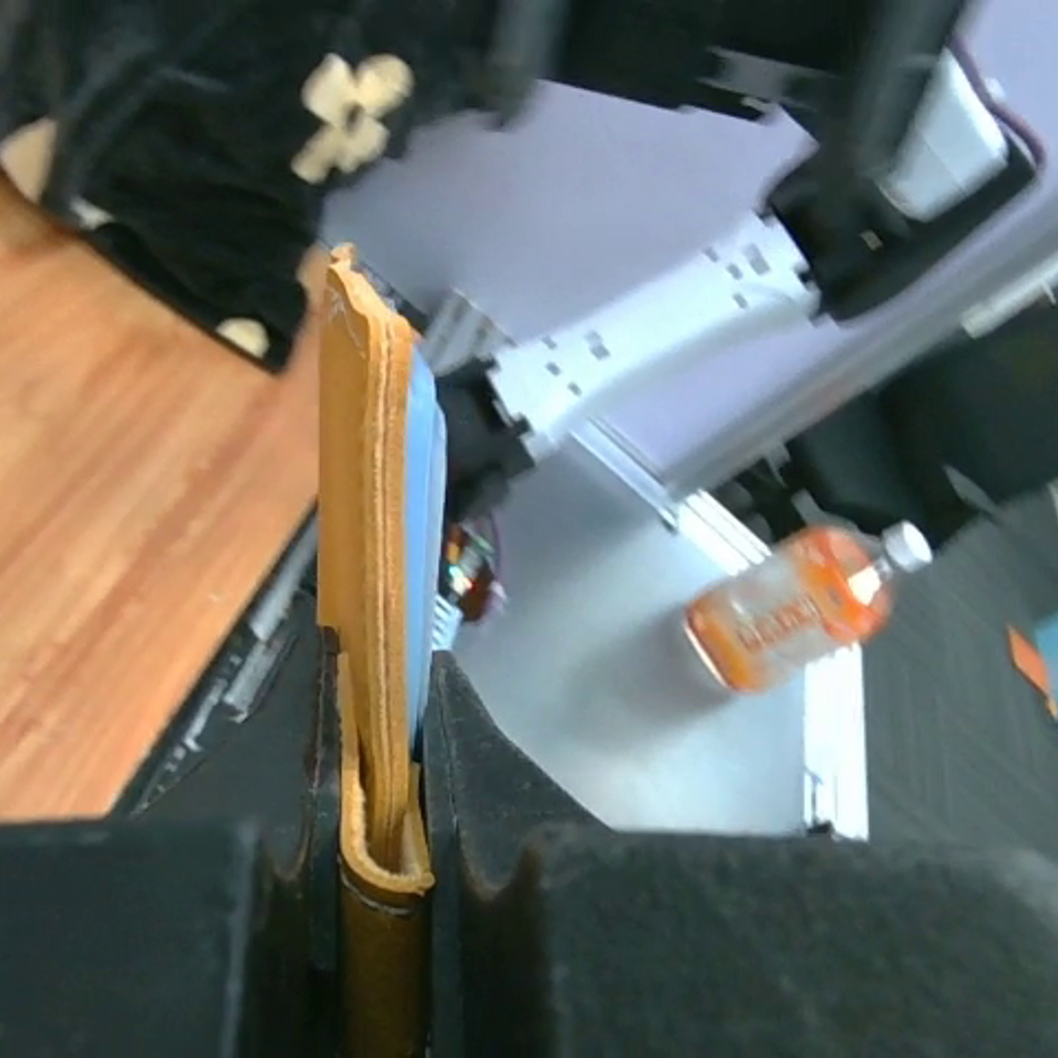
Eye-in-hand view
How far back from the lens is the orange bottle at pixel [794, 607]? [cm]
~77.1 centimetres

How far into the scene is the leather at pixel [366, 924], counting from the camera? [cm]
~8.3 centimetres

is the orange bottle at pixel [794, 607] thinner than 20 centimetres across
yes

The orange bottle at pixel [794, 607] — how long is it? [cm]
~20.6 centimetres

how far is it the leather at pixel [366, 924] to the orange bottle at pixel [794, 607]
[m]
~0.762 metres

